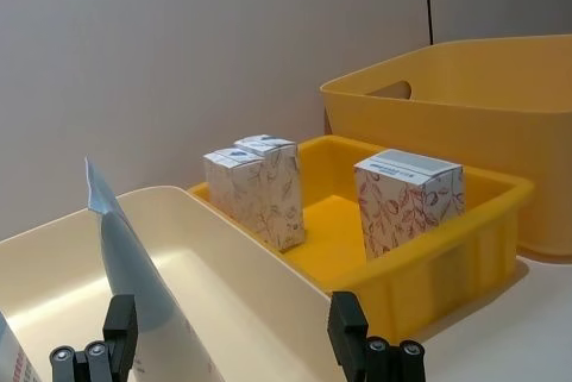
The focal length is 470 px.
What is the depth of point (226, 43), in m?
0.473
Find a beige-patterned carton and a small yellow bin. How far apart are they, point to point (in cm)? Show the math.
Beige-patterned carton: at (410, 193), depth ≈ 28.7 cm
Small yellow bin: at (407, 288), depth ≈ 28.9 cm
Offset in the image plane ≈ 5.9 cm
Depth offset = 28.9 − 28.7 = 0.2 cm
Distance = √(offset in the image plane² + depth offset²) = √(5.9² + 0.2²) = 5.9 cm
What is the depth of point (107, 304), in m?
0.445
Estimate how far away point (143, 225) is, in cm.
48.3
